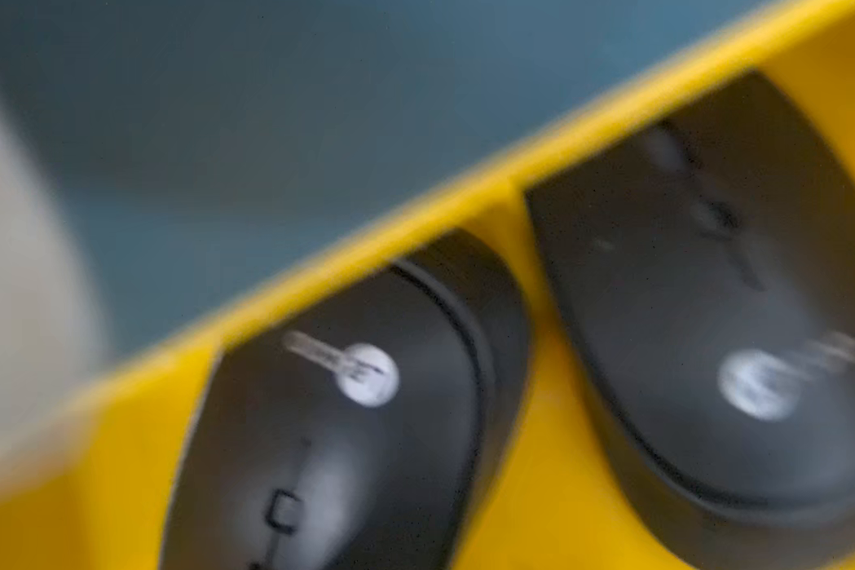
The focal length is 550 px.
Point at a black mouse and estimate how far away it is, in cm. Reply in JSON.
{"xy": [356, 414], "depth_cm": 10.2}
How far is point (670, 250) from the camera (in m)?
0.12
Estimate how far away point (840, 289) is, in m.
0.11
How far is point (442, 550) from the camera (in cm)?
10.1
